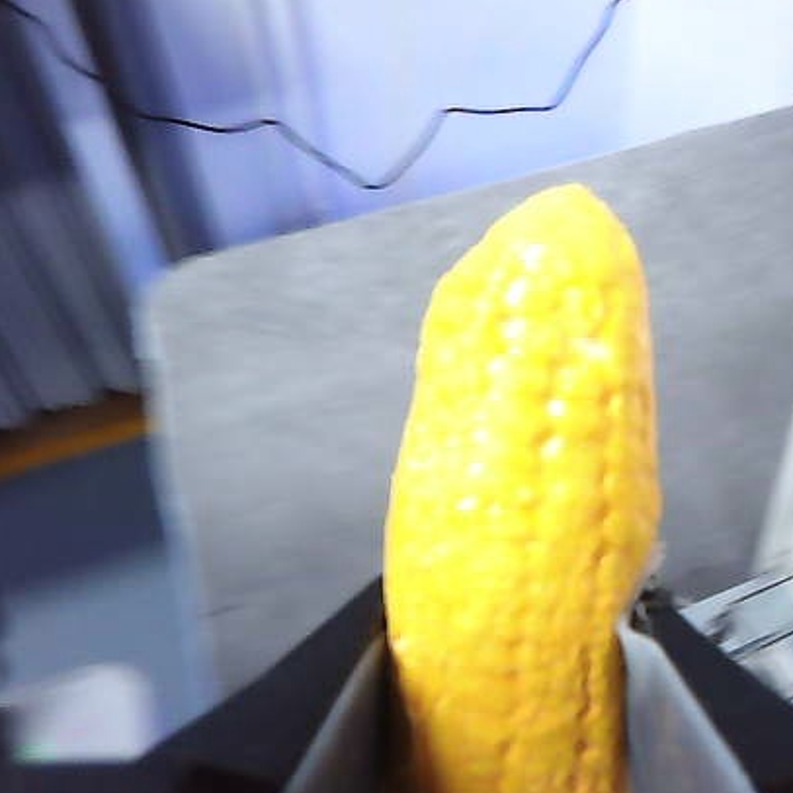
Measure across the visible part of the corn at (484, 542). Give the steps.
Actual size ≈ 3.3 cm
Edges: (385, 537), (648, 552)
Apparent size = √((648 − 385)² + (552 − 537)²) = 263 px
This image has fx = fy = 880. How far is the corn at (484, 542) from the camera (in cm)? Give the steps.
Distance = focal length × actual size / apparent size = 880 × 3.3 / 263 = 11.0 cm
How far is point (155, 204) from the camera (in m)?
1.088
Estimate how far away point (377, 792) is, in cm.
11.2
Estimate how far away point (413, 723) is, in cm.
10.7
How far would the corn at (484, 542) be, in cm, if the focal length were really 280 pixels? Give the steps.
Distance = focal length × actual size / apparent size = 280 × 3.3 / 263 = 3.5 cm
